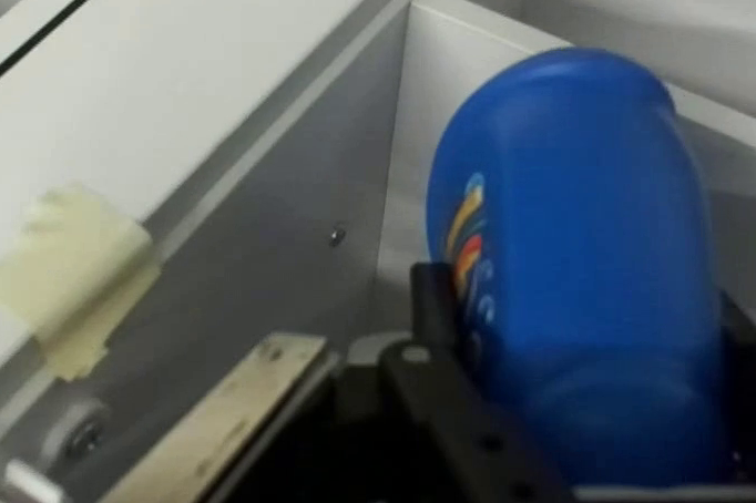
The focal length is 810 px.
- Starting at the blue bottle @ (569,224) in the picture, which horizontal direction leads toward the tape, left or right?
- left
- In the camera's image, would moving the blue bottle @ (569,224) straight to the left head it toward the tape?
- yes
